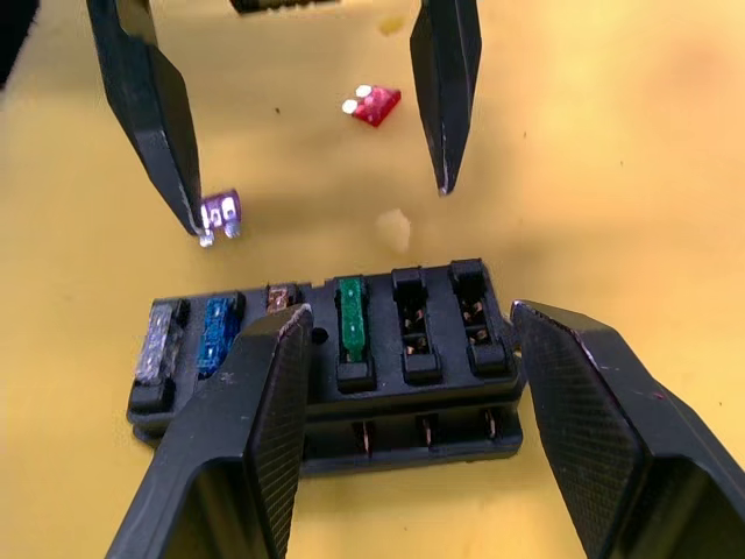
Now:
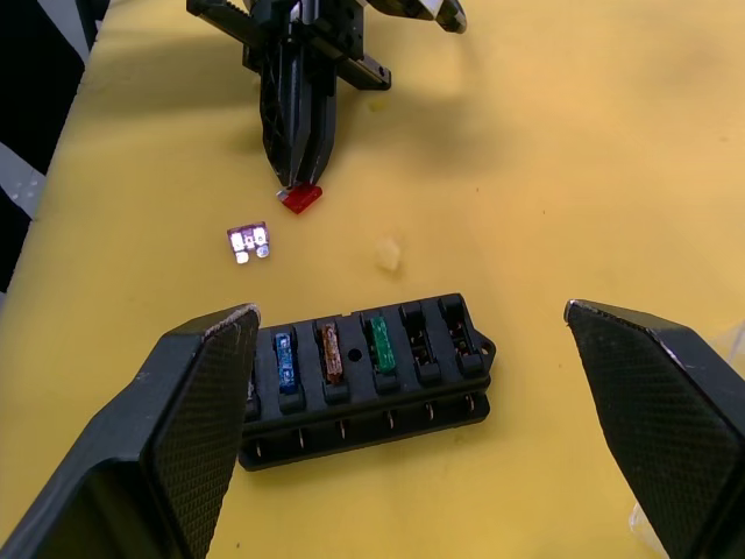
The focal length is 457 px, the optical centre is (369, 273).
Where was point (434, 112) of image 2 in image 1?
hidden
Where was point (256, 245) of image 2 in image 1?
[224, 221]
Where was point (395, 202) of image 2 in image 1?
[409, 156]
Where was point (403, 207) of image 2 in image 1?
[419, 164]
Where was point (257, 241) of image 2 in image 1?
[226, 216]
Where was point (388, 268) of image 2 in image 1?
[395, 249]
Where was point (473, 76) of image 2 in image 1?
out of view
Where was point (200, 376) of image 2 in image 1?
on the gripper
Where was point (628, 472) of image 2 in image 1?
on the gripper
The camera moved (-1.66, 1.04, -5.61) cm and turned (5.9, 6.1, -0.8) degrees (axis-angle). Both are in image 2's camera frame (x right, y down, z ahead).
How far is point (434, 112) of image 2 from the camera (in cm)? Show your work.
Same point in image 1: hidden, so can't triangulate
Estimated depth ≈ 27.4 cm
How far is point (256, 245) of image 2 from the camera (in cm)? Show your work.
Same point in image 1: (224, 221)
Lens distortion: small
Without the rotation = (224, 221) rotated by (-5.9, -6.1, 0.8) degrees = (170, 265)
Disparity in x = 170 - 256 = -86 px
Pixels from centre = 170 - 369 = -199 px
Depth = (focal length · move right - pixels from centre · move ahead) / disparity = (457 · (-1.66) - (-199) · (-5.61)) / (-86) = (-758.62 - 1116.39) / (-86) = -1875.01 / (-86) = 21.8 cm
